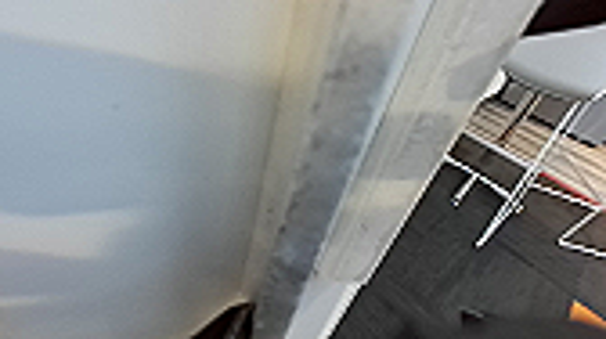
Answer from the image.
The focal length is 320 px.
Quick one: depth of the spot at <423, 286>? around 1.35 metres
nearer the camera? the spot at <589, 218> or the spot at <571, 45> the spot at <571, 45>
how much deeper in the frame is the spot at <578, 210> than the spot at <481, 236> around 0.36 metres
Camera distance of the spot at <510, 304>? around 1.35 metres
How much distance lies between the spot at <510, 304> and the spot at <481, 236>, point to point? around 0.39 metres
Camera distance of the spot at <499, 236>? around 1.68 metres
